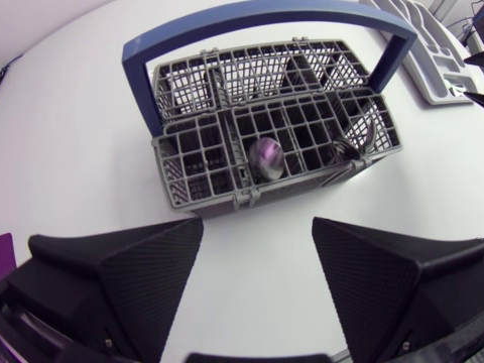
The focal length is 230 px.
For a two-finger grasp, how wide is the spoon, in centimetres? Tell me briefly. Maybe 2.4cm.
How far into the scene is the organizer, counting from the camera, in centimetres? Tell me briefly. Approximately 38.9cm.
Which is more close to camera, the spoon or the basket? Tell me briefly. Going with the spoon.
